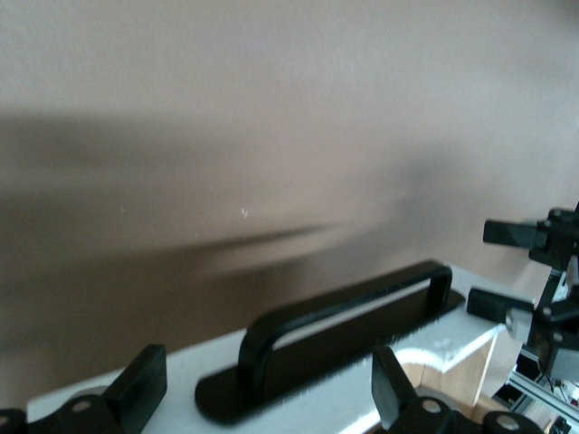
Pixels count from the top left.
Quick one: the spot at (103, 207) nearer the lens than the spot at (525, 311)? yes
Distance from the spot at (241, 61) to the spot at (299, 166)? 4.3 inches
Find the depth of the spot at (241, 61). 10.4 inches
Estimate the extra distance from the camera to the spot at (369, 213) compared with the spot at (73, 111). 8.8 inches
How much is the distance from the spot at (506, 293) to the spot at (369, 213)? 6.6 inches
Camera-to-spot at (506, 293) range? 12.6 inches
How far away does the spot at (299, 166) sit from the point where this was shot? 13.2 inches
